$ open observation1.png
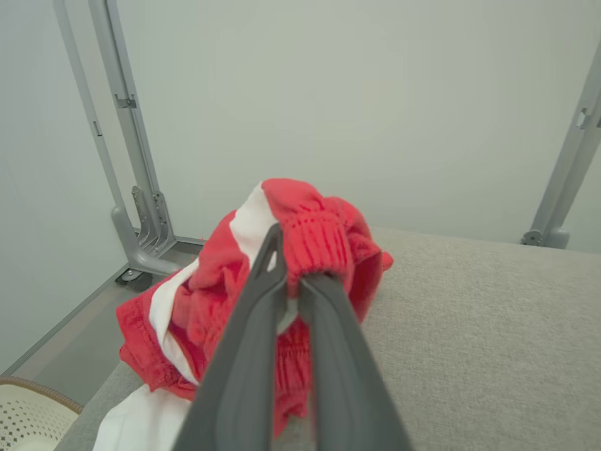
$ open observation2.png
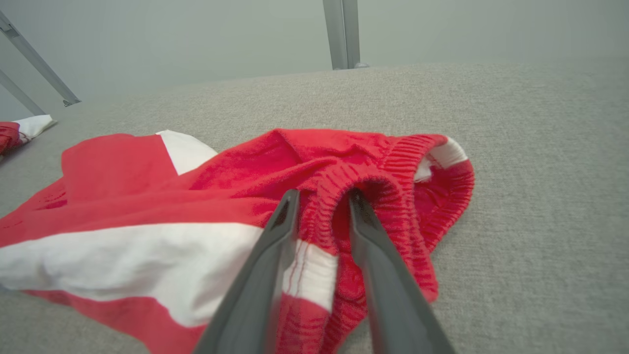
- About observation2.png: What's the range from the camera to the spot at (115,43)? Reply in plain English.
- The spot at (115,43) sits about 664 millimetres away.
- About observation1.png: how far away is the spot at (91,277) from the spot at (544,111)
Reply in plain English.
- Approximately 1030 millimetres.
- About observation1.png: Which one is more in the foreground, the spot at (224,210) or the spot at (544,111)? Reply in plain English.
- It looks like the spot at (544,111) is nearer.
